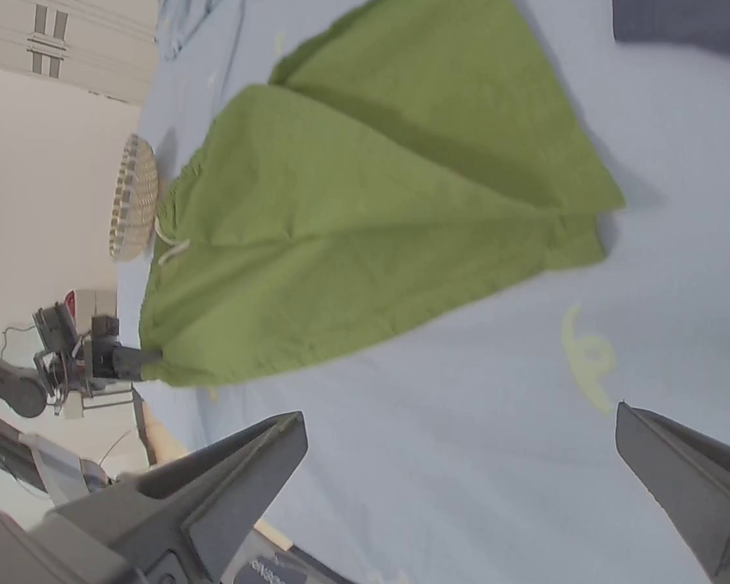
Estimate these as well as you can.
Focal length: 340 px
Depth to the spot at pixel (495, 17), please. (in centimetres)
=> 15.3 centimetres.
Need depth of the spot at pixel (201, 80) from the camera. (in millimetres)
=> 549 millimetres.
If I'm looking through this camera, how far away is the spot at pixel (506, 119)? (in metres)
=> 0.153 metres.
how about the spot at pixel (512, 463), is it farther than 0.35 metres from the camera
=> Nope.
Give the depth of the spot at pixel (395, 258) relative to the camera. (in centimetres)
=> 20.5 centimetres.
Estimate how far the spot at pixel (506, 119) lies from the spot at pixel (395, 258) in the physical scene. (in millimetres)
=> 104 millimetres.
